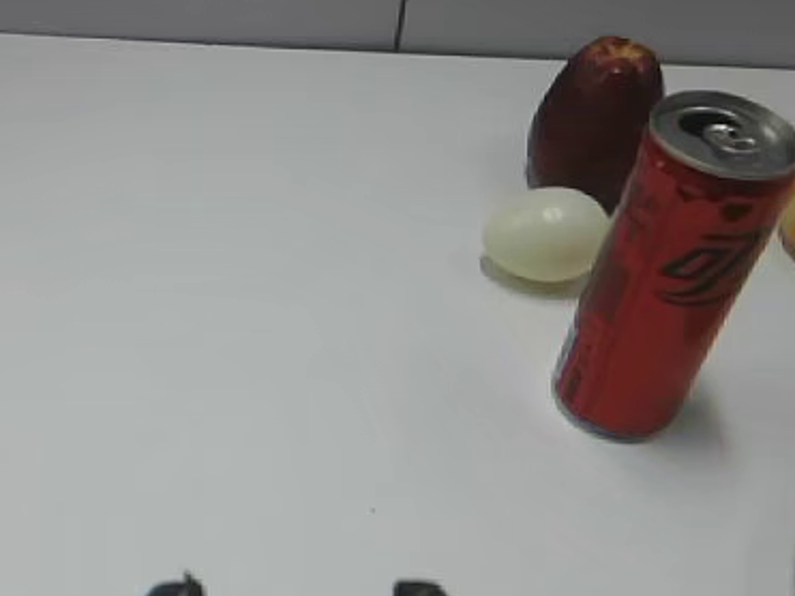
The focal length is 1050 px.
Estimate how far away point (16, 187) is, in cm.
54.9
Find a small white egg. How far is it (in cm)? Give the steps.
Position in the image: (545, 232)
Endpoints: (546, 189), (546, 281)
Apparent span = 281 - 189 = 92 px
True span ~ 4.3 cm
Distance = focal length * true span / apparent span = 1050 * 4.3 / 92 = 49.1 cm
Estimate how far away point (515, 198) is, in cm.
50.7
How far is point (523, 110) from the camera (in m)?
0.626
